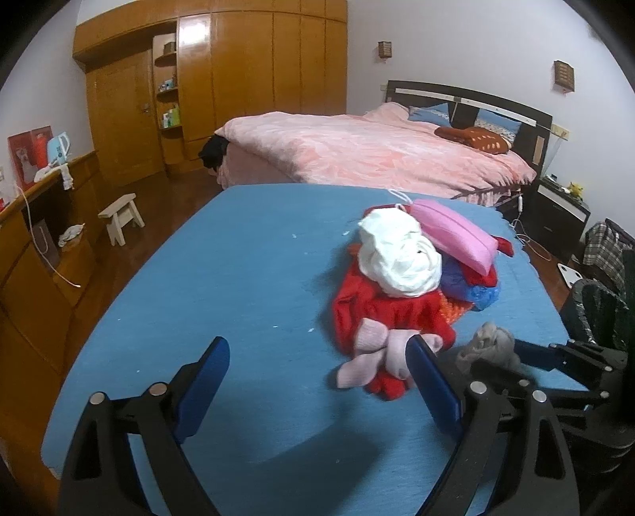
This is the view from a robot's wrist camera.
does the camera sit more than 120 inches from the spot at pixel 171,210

No.

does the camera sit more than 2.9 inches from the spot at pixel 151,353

Yes.

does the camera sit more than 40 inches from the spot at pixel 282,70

Yes.

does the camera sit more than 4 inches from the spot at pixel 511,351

Yes.

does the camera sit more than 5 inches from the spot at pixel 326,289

Yes.

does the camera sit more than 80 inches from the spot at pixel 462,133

No.

